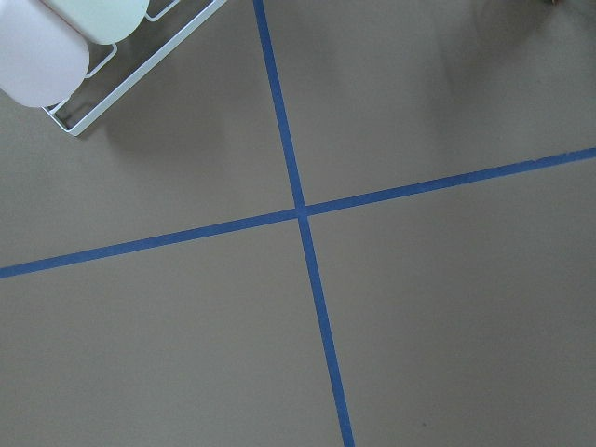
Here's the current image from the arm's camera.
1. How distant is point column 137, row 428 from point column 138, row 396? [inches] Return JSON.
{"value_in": 1.2}
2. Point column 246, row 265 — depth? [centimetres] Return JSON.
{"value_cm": 41.7}
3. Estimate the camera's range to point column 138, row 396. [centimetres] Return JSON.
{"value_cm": 40.9}
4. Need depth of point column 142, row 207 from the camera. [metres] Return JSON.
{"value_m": 0.423}
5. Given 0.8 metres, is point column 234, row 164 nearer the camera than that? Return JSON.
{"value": true}
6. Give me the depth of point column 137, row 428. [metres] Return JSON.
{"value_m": 0.407}
